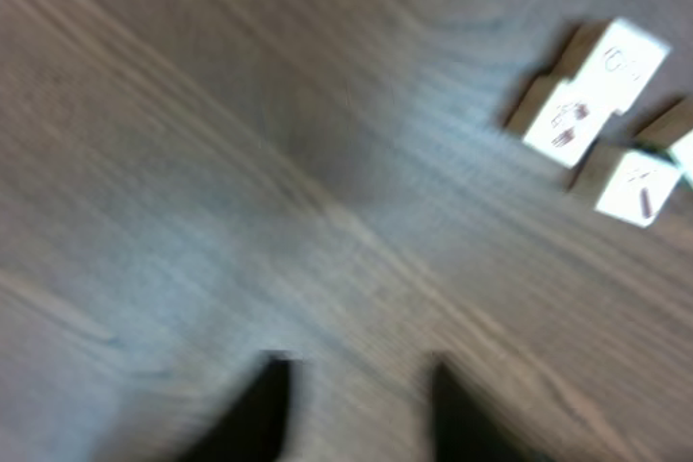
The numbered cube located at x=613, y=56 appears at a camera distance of seven inches.
